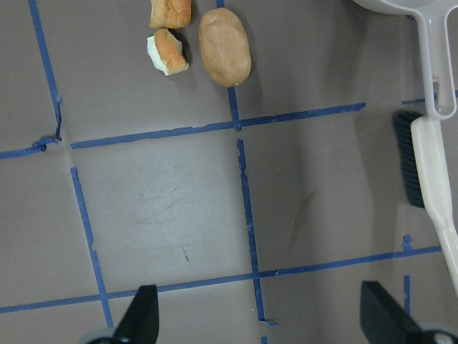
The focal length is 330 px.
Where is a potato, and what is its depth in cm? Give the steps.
Position in the image: (225, 48)
Edge pixels: (201, 52), (247, 43)
Size in pixels = sqrt((247 - 201)^2 + (52 - 43)^2) = 47 px
Actual size: about 5.7 cm
Depth = focal length * actual size / size in pixels = 330 * 5.7 / 47 = 40.0 cm
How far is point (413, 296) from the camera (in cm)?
53.8
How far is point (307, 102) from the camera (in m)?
0.463
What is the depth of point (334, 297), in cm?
53.2
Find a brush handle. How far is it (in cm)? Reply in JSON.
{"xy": [425, 128], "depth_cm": 42.1}
